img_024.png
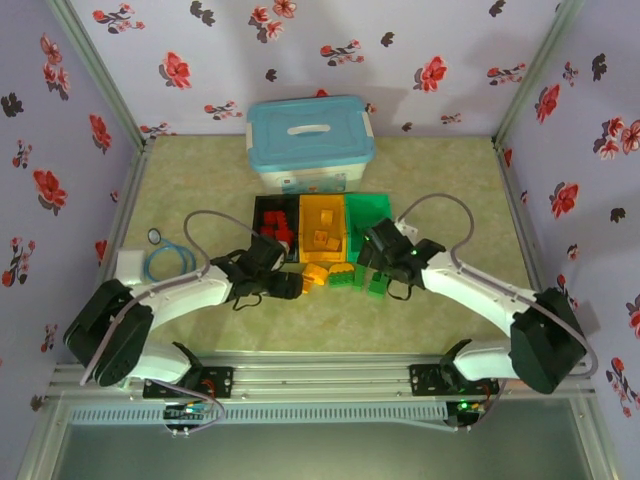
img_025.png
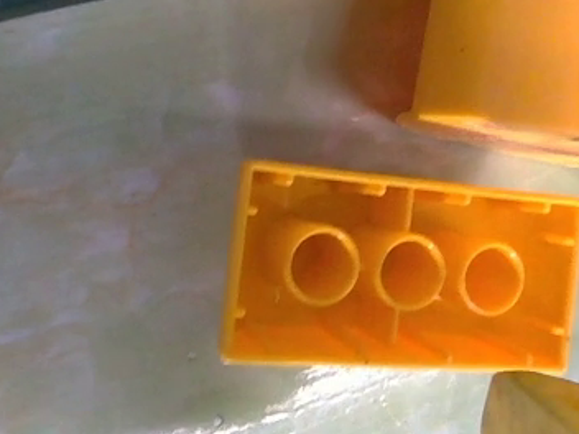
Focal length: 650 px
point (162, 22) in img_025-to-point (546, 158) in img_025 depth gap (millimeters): 24
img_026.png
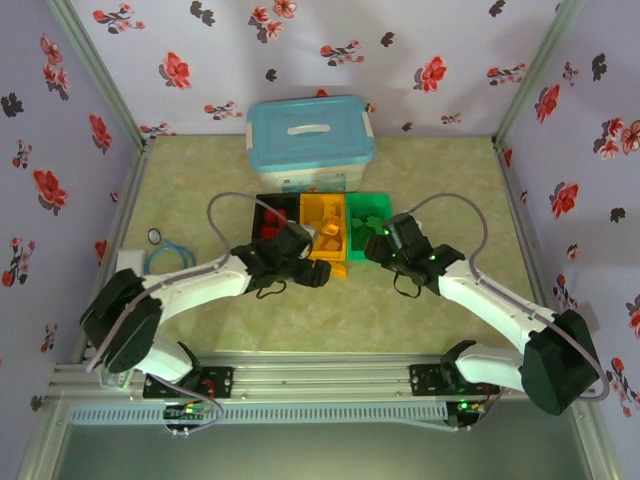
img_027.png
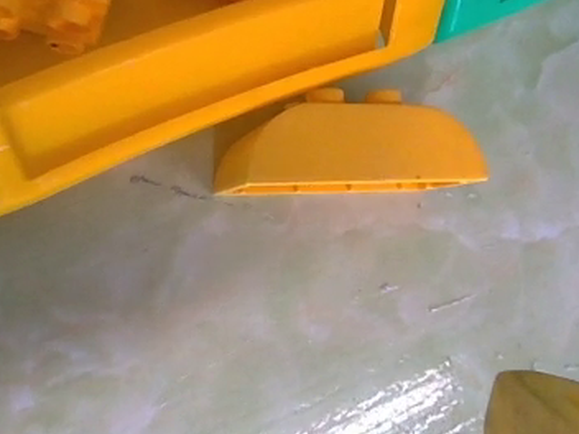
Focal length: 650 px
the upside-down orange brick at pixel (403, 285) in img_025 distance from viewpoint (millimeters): 116
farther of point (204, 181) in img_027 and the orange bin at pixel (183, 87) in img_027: point (204, 181) in img_027
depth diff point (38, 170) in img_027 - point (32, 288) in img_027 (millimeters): -37
